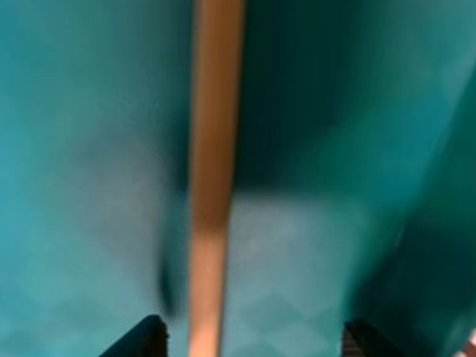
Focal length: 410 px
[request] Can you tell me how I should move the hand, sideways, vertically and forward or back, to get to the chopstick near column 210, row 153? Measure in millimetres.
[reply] 8 left, 45 up and 1 forward
